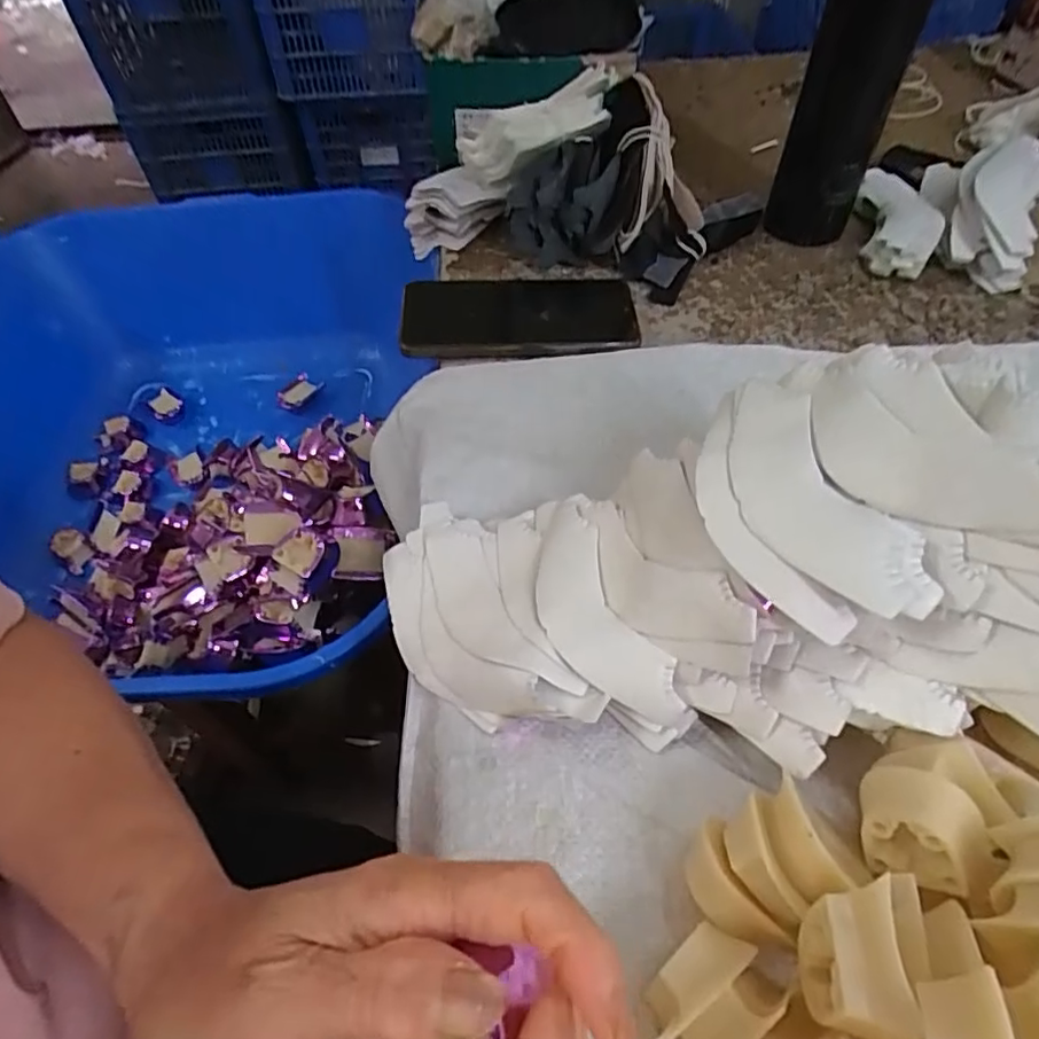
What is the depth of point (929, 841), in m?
0.218
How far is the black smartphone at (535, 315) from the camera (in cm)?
46.5
